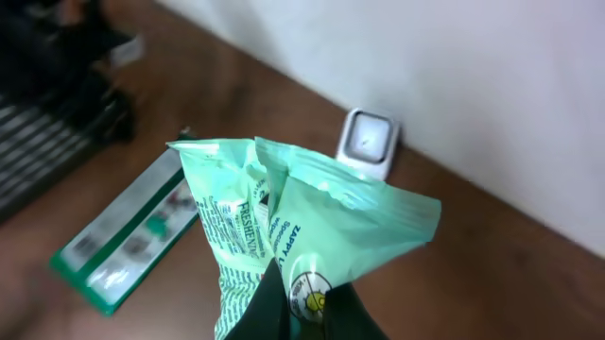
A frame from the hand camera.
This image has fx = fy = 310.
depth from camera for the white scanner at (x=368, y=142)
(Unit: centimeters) About 52.0 centimeters.
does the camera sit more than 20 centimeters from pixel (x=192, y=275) Yes.
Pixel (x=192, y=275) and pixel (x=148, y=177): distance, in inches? About 7.6 inches.
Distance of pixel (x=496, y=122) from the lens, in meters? About 0.448 meters.
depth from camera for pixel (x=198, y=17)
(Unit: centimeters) About 70.9 centimeters.
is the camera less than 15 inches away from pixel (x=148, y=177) No.
